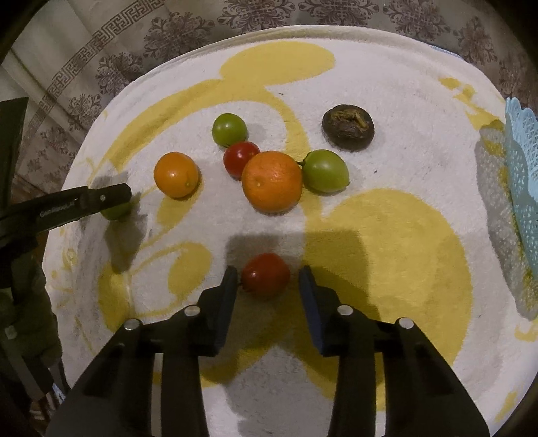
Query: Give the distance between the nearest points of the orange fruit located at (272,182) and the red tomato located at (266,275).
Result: 1 inch.
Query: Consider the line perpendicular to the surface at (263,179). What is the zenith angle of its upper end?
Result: 22 deg.
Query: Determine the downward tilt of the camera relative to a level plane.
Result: 68 deg.
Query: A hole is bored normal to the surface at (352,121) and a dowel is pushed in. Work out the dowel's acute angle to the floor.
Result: 65 deg.
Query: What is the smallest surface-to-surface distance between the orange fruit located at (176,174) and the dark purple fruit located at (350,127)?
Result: 4 inches.
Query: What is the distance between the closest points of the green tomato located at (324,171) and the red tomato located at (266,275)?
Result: 2 inches.
